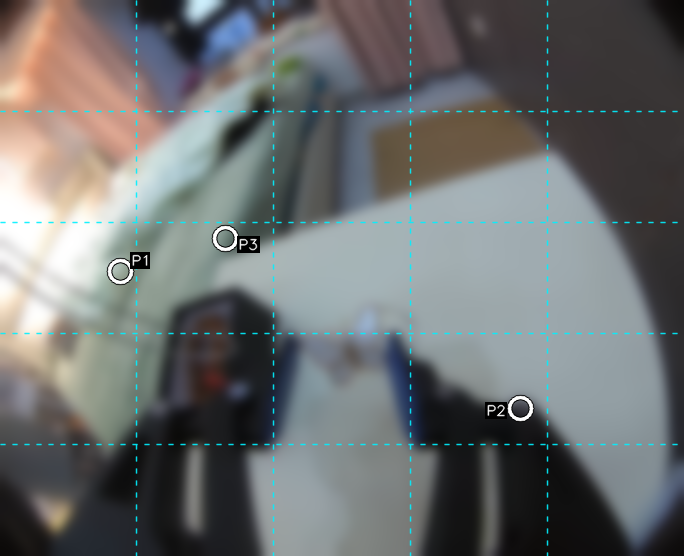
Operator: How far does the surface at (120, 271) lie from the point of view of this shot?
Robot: 679 millimetres.
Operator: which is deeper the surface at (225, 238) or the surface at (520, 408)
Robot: The surface at (225, 238).
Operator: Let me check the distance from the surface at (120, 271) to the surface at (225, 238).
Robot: 597 millimetres.
